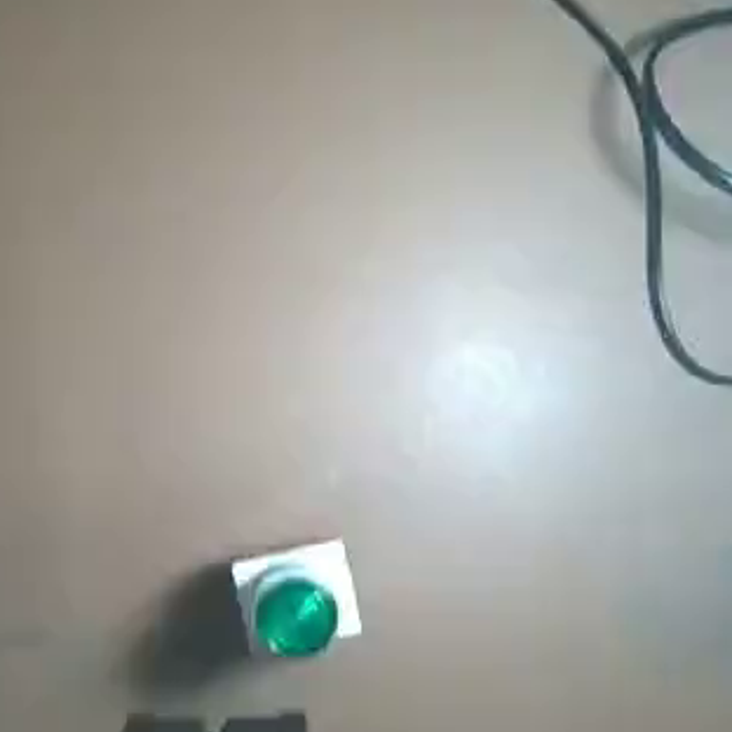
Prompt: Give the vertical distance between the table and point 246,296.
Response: 0.0 cm.

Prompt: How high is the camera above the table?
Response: 33.5 cm.

